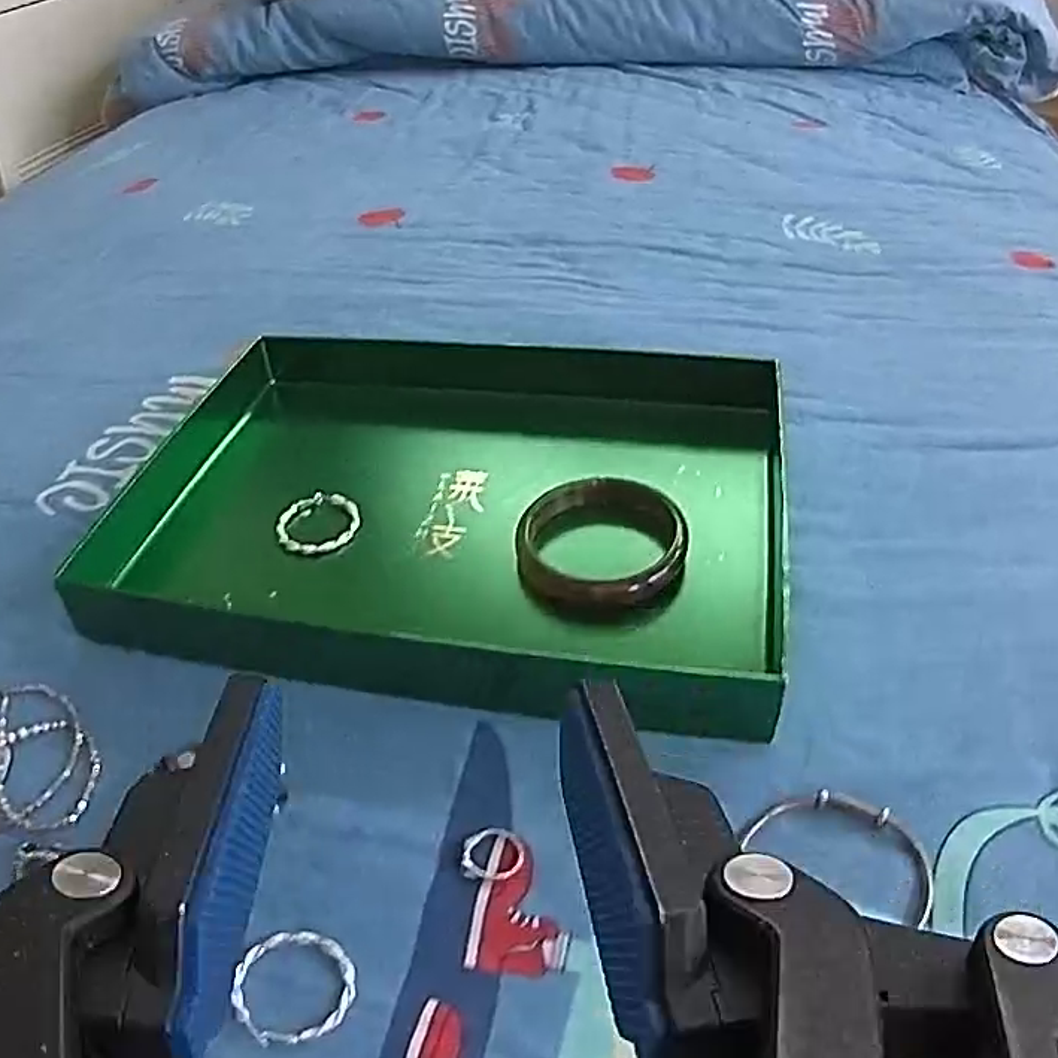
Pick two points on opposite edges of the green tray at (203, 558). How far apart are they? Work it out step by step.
Physical size ≈ 30.8 cm
Opposite edges: (115, 500), (785, 552)
Apparent size = √((785 - 115)² + (552 - 500)²) = 672 px
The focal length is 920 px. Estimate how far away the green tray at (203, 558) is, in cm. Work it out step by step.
Distance = focal length × physical size / apparent size = 920 × 30.8 / 672 = 42.2 cm
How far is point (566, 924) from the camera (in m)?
0.26
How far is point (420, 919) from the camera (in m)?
0.27
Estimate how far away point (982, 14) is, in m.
1.05
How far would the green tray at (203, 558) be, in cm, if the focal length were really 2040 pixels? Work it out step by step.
Distance = focal length × physical size / apparent size = 2040 × 30.8 / 672 = 93.5 cm
